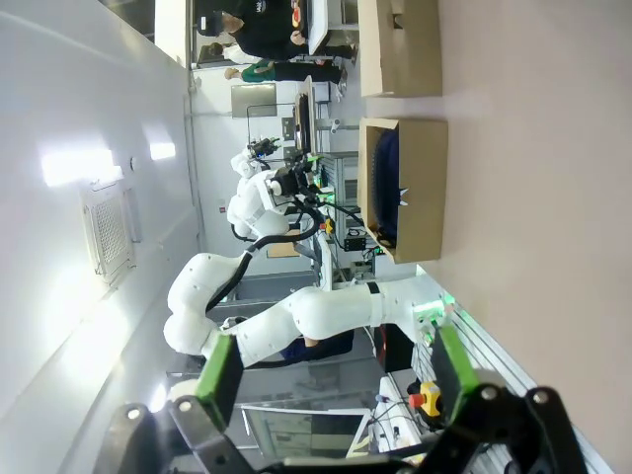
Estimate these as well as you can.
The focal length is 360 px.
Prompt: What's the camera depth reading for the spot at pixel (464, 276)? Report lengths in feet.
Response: It's roughly 1.7 ft from the lens.

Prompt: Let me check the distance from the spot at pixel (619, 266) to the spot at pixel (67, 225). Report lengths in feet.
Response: Best guess: 8.9 ft.

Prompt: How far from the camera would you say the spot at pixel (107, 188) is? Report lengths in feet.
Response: It's roughly 8.7 ft from the lens.

